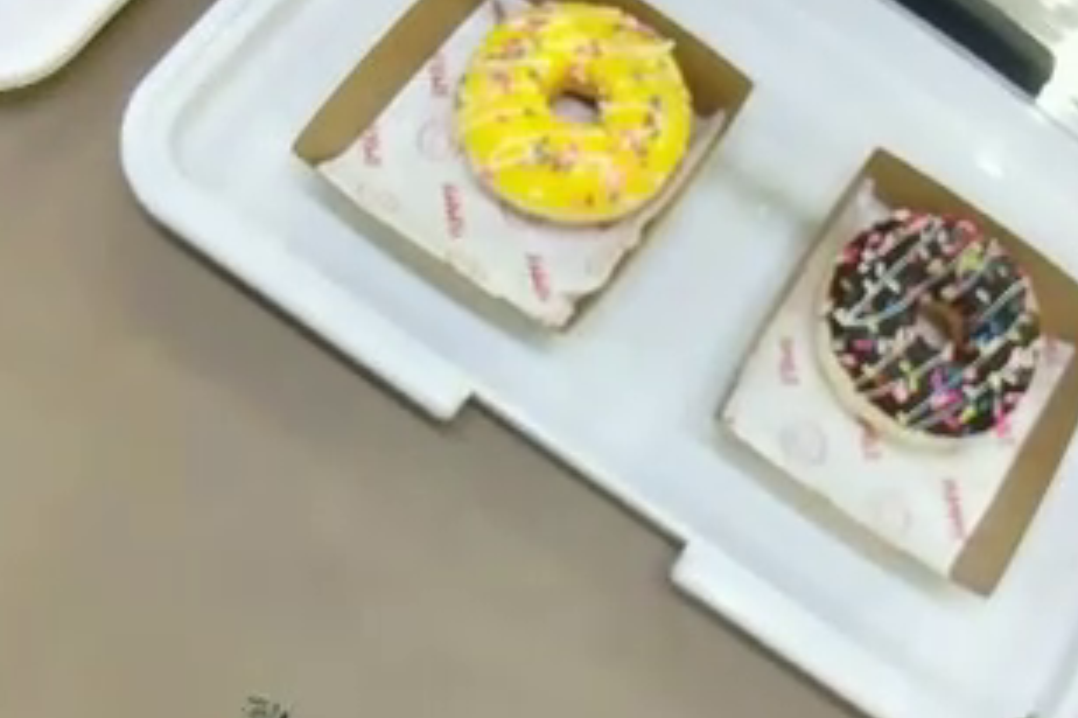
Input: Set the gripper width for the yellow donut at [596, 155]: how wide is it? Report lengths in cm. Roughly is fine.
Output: approx. 9 cm
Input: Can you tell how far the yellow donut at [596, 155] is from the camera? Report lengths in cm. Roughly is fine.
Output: approx. 48 cm
